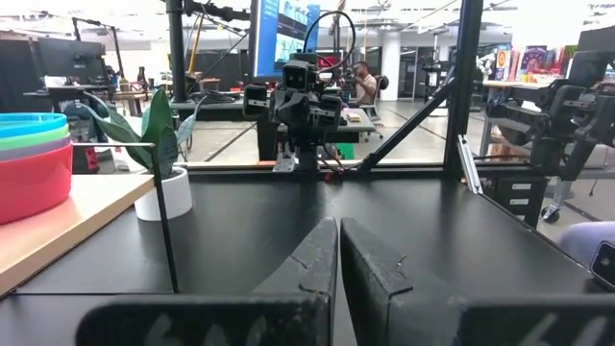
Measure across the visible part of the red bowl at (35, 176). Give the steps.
True size: about 4.2 cm
Edges: (28, 157), (43, 209)
Apparent size = sqrt((43 - 28)^2 + (209 - 157)^2) = 54 px
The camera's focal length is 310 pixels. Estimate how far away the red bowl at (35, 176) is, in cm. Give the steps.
Depth = focal length * true size / apparent size = 310 * 4.2 / 54 = 24.1 cm
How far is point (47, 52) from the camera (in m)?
3.68
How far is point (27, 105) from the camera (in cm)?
376.8
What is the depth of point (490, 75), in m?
3.48
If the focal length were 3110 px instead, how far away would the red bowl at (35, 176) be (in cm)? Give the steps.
Depth = focal length * true size / apparent size = 3110 * 4.2 / 54 = 241.9 cm
